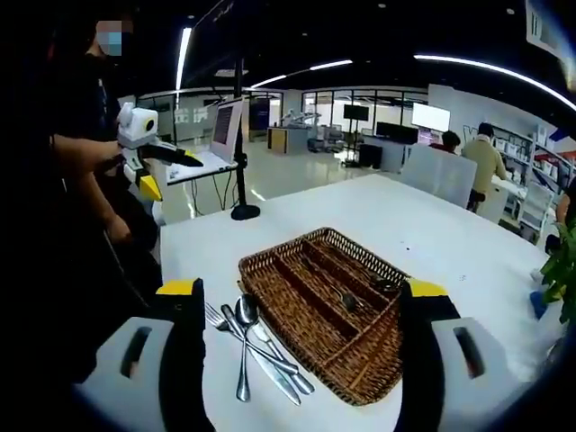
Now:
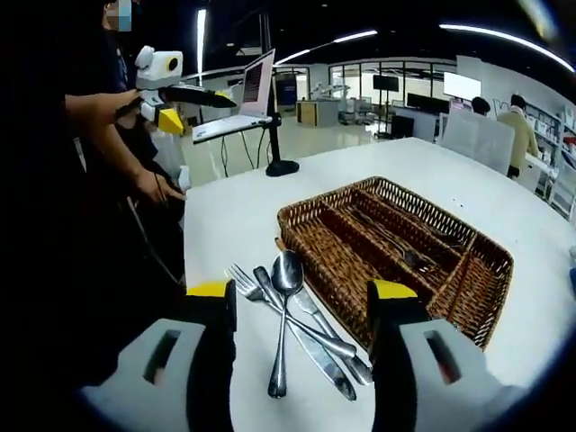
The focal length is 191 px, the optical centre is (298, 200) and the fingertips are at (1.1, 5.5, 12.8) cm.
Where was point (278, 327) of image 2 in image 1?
[241, 350]
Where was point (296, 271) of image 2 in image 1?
[252, 310]
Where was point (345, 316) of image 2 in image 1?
[289, 344]
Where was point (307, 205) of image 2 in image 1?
[262, 255]
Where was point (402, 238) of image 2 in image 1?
[343, 283]
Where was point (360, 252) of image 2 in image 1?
[304, 296]
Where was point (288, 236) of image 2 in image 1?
[246, 282]
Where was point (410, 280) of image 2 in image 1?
[341, 320]
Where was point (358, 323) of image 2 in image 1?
[298, 350]
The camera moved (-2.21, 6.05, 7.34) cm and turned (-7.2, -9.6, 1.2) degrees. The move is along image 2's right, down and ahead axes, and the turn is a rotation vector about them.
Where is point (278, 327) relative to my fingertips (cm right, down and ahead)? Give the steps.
Match in image 1: (241, 350)
Lens distortion: too large to triangulate
Depth ≈ 18.4 cm
Right of the camera ≈ -2.2 cm
Down from the camera ≈ 14.7 cm
From the fingertips = (right, down, depth) - fingertips = (-2.2, 14.7, 18.4) - (1.1, 5.5, 12.8) = (-3.3, 9.2, 5.6) cm
Would closing now pinch that exact spot? no
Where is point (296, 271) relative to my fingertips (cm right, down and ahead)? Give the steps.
Match in image 1: (252, 310)
Lens distortion: too large to triangulate
Depth ≈ 23.9 cm
Right of the camera ≈ -0.2 cm
Down from the camera ≈ 9.4 cm
From the fingertips = (right, down, depth) - fingertips = (-0.2, 9.4, 23.9) - (1.1, 5.5, 12.8) = (-1.3, 3.9, 11.1) cm
Would closing now pinch that exact spot? no
